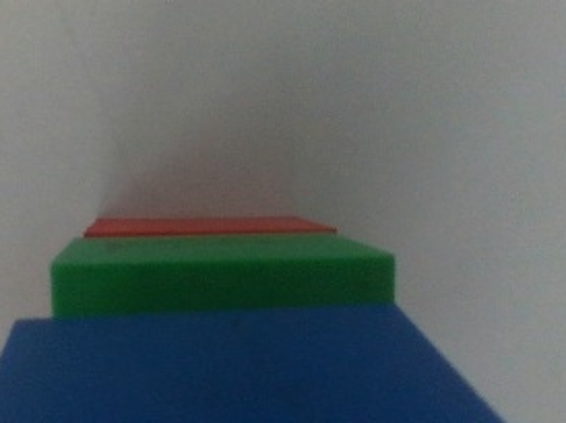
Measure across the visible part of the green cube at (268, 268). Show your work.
Actual size ≈ 5.4 cm
Opposite edges: (53, 279), (394, 263)
Size in pixels = √((394 − 53)² + (279 − 263)²) = 341 px
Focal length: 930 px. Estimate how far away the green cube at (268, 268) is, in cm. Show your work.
Distance from the camera = focal length × actual size / size in pixels = 930 × 5.4 / 341 = 14.7 cm
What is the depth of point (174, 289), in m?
0.133
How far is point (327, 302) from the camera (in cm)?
13.8
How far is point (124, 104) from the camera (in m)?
0.224
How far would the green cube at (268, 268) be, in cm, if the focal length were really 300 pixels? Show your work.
Distance from the camera = focal length × actual size / size in pixels = 300 × 5.4 / 341 = 4.8 cm
